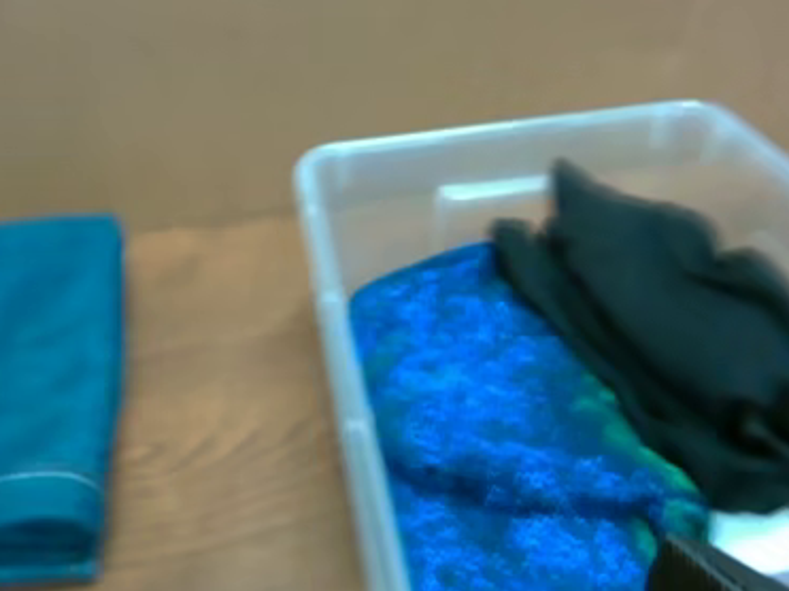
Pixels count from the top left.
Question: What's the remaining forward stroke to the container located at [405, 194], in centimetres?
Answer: 37.0cm

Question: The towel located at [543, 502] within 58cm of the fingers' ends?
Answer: yes

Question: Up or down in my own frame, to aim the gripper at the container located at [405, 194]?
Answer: down

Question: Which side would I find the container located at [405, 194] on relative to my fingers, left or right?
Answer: right

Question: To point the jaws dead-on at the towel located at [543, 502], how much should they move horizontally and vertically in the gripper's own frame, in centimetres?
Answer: 10.8cm to the right, 14.8cm down

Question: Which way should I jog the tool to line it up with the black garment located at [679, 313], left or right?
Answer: right

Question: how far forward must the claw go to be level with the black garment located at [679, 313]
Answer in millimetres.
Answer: 250mm

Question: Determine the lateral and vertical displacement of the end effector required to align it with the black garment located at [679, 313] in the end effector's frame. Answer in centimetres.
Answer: 19.1cm to the right, 8.5cm down

